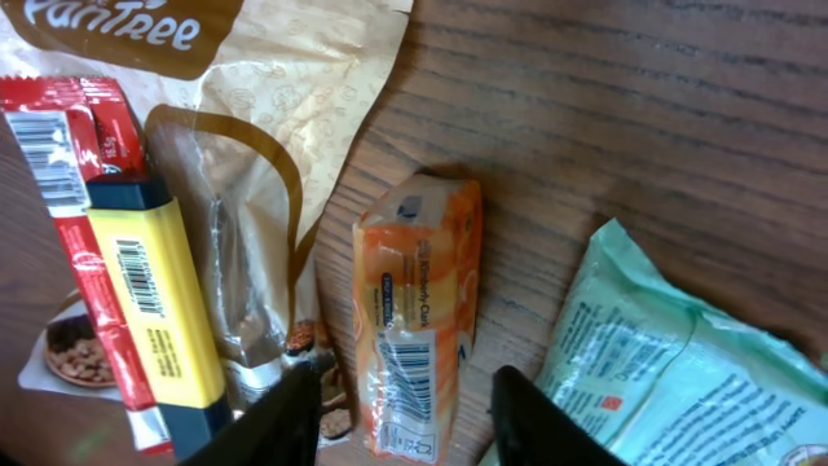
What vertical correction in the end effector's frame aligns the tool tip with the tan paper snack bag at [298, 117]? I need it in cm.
Up by 5.0 cm.
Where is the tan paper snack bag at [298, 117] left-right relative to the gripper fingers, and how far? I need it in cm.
Left by 3.4 cm.
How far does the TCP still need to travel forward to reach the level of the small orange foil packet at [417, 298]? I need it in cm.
Approx. 1.4 cm.
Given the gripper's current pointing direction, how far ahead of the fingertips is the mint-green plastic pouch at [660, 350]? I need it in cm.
Approx. 1.7 cm.
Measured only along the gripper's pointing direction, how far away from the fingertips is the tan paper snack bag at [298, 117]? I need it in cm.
Approx. 5.7 cm.
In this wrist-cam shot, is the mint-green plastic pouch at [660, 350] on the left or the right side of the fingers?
Right.
